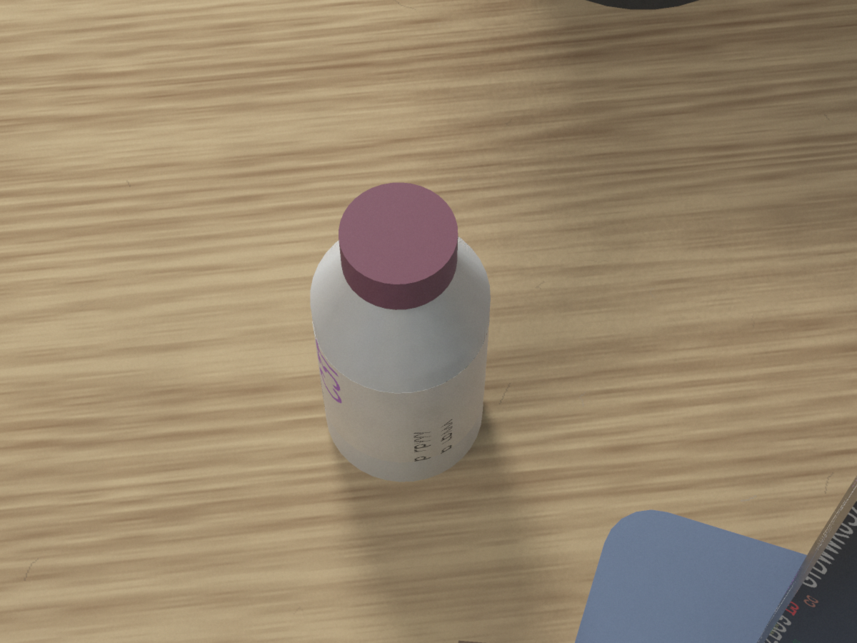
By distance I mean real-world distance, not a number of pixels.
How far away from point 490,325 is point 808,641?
7.18 inches

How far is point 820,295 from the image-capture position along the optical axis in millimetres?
496

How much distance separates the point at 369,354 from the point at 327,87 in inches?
6.46

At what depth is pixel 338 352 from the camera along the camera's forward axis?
1.326ft

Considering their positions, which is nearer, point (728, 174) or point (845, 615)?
point (845, 615)

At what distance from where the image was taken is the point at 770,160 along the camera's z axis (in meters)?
0.521

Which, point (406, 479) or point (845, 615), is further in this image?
point (406, 479)

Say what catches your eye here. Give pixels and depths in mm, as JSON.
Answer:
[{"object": "bottle", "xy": [401, 334], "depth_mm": 395}]

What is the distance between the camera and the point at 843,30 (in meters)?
0.547

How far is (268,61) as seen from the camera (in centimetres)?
54.1

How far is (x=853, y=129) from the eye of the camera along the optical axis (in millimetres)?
527

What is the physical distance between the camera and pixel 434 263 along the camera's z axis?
0.381 meters

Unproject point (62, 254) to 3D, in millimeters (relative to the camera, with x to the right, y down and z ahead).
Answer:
(-120, -22, 503)

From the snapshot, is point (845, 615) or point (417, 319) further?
point (417, 319)

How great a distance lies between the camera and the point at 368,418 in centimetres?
42.9

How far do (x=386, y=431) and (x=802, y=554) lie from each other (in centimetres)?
12.9

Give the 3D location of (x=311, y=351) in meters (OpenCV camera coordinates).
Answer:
(-0.037, 0.009, 0.486)

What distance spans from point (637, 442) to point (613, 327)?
40mm
